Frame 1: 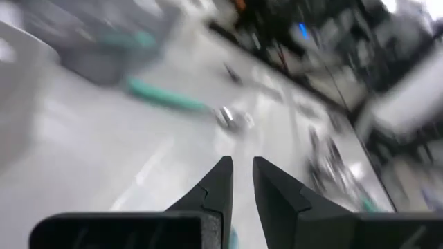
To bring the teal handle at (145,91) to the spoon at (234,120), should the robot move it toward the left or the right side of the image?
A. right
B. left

A

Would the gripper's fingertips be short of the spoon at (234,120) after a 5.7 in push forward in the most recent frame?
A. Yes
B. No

A

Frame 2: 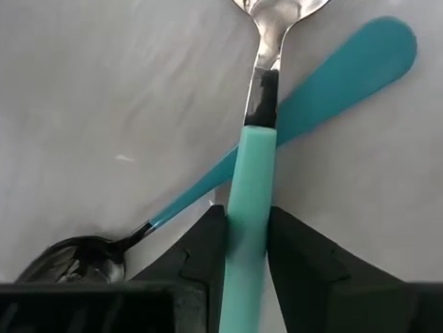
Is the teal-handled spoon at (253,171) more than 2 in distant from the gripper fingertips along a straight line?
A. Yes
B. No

B

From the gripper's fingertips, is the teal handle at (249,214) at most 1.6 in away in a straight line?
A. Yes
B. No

A

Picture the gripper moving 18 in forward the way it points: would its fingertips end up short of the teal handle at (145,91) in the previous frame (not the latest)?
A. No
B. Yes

A

